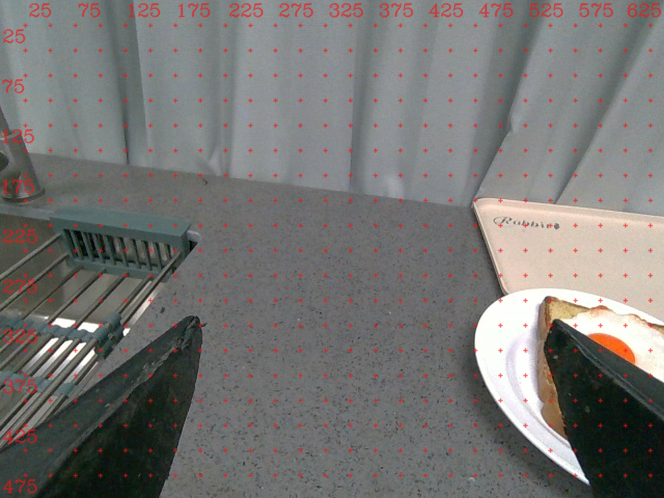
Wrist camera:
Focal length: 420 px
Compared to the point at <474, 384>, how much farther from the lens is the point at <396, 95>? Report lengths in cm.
22.0 centimetres
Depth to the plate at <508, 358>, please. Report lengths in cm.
38.3 centimetres
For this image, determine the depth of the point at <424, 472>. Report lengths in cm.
30.1 centimetres
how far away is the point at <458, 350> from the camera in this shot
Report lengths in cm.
40.6 centimetres
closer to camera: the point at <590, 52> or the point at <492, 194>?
the point at <590, 52>
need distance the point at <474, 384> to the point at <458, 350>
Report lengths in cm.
4.1 centimetres
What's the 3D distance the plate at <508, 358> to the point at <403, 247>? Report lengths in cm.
21.7 centimetres
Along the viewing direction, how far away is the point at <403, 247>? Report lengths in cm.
55.9 centimetres
